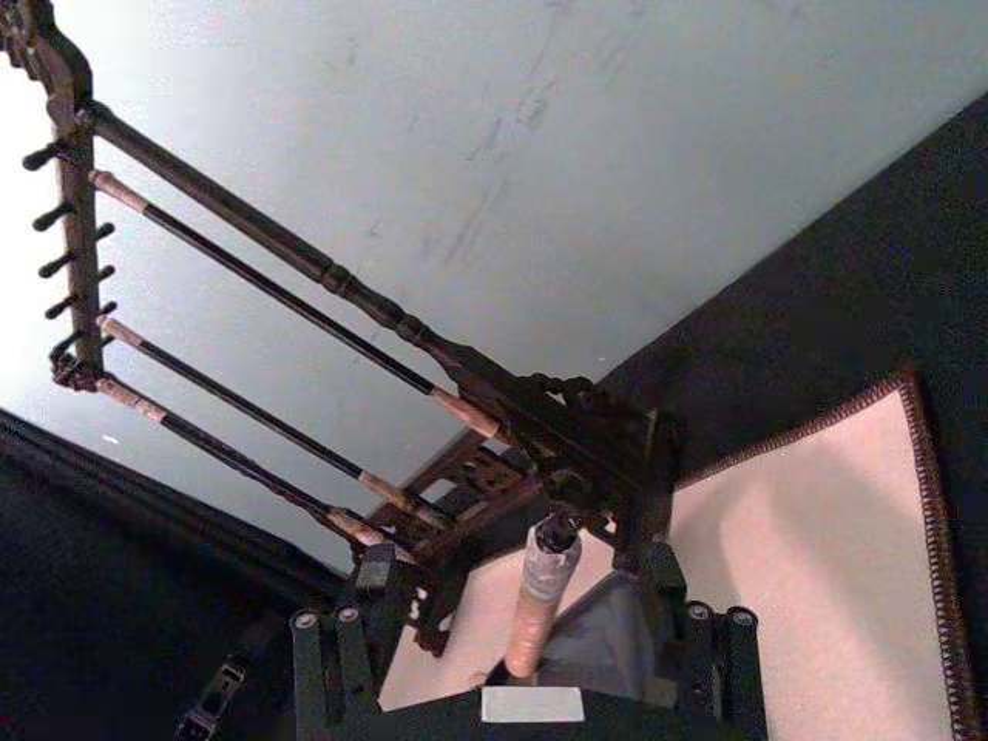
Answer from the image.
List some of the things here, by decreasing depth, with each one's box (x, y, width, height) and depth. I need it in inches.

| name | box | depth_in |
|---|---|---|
| black strap with buckle | [176, 613, 111, 128] | 17.6 |
| dark wooden brush rack | [0, 0, 678, 655] | 12.0 |
| beige felt mat | [381, 375, 598, 364] | 8.6 |

